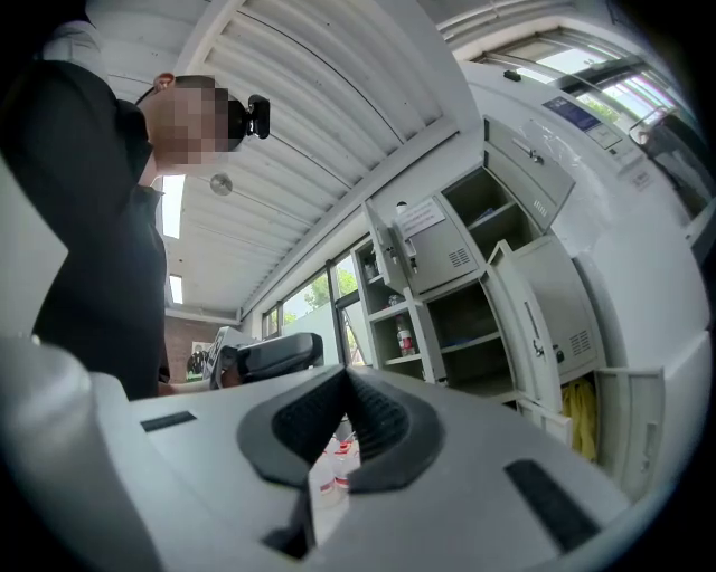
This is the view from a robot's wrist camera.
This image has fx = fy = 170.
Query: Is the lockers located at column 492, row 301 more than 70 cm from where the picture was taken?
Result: no
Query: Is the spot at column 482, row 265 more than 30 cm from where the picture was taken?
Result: yes
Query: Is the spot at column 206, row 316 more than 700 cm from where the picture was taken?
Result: no
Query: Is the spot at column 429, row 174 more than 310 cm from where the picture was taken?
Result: no
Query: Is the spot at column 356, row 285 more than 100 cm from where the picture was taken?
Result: yes
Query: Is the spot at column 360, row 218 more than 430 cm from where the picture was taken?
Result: no
